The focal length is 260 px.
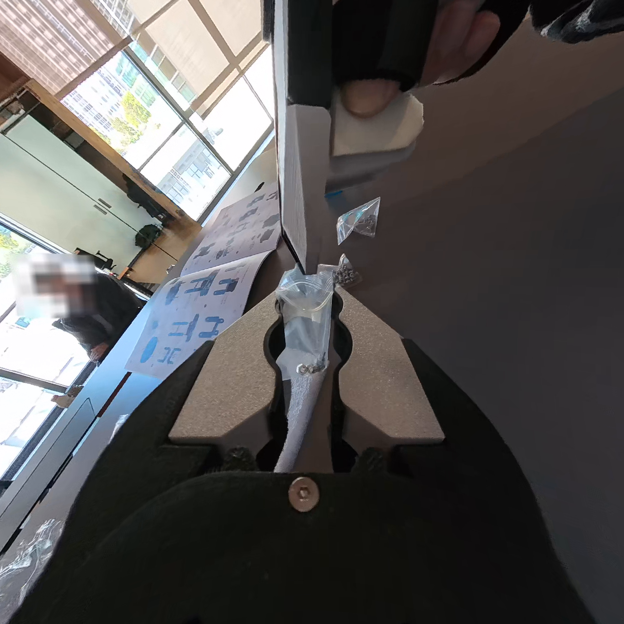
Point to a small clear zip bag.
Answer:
(305, 324)

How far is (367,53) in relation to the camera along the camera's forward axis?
8.6 cm

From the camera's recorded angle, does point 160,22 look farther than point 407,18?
Yes

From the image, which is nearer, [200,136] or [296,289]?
[296,289]

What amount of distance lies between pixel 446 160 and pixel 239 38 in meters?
5.023

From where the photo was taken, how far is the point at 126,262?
8.245 ft

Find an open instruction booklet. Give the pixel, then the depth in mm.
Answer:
[202,293], 411 mm

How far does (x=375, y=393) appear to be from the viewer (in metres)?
0.075

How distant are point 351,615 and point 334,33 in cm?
14.5

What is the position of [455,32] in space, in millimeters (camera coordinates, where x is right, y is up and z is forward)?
(57, 111, 104)

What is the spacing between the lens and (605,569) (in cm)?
9.7

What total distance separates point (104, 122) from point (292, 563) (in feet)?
13.206

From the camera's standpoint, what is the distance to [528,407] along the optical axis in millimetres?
133

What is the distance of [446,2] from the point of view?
3.91 inches

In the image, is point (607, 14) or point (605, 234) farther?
point (605, 234)

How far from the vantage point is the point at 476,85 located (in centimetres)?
31.0

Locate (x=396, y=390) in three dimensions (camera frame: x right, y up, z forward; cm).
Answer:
(2.4, -2.3, 7.5)

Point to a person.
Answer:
(91, 304)

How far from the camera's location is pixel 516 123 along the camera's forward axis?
0.242 meters

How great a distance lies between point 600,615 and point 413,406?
0.373 feet
